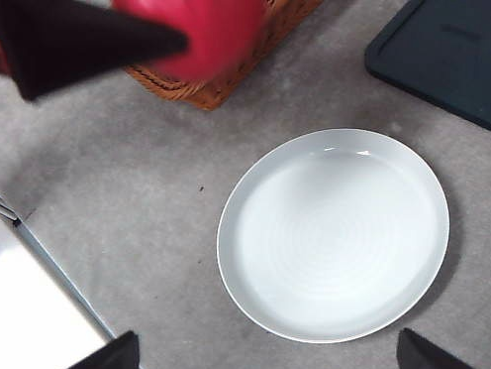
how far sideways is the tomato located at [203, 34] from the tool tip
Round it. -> Left: 3 cm.
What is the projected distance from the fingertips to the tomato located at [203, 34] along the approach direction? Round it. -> 15 cm.
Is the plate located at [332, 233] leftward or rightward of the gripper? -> Right.
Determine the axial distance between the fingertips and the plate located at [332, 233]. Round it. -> 24 cm.
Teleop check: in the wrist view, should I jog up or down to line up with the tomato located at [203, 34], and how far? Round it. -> Up: 9 cm.
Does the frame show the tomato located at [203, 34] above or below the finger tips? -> Above.
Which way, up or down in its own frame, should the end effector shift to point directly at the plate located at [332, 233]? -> Down.
